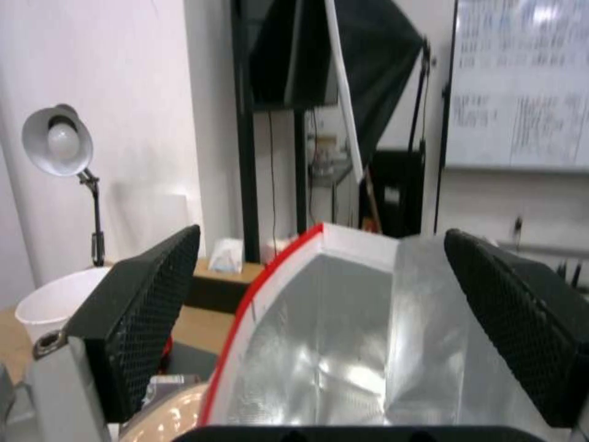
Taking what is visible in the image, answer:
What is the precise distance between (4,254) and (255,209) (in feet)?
3.336

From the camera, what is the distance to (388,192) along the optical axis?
104.33 inches

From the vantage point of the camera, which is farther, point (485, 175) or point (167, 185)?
point (485, 175)

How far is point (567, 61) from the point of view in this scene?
6.238 ft

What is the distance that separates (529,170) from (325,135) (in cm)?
150.3

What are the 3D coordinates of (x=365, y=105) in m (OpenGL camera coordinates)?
(0.268, 0.347, -1.176)

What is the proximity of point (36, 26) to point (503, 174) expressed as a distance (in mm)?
2876

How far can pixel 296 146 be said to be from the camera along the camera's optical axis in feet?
4.637

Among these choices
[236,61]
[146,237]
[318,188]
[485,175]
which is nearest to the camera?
[236,61]

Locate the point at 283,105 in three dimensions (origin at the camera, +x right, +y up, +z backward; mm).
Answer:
(-47, 292, -993)

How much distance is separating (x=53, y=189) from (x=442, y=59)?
7.938 feet

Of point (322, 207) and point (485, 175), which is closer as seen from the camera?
point (322, 207)

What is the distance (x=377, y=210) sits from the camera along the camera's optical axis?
2.719m

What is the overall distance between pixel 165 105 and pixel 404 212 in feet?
7.260

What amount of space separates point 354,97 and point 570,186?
214.7cm

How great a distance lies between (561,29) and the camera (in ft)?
6.147

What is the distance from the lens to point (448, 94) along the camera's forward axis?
2146mm

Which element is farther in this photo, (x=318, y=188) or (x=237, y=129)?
(x=318, y=188)

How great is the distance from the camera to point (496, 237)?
2.508 m

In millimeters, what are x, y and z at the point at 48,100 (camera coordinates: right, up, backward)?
(-846, 310, -999)

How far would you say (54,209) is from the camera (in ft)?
3.663

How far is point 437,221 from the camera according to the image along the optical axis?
98.41 inches

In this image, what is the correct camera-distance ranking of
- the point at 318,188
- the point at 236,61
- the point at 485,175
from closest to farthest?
the point at 236,61, the point at 318,188, the point at 485,175
